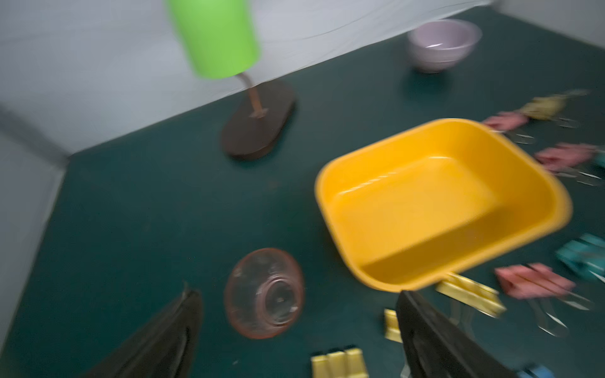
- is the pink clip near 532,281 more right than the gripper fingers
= yes
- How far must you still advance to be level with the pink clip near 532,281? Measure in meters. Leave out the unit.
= 0.094
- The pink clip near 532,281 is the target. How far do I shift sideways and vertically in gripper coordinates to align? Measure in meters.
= right 0.249 / down 0.102
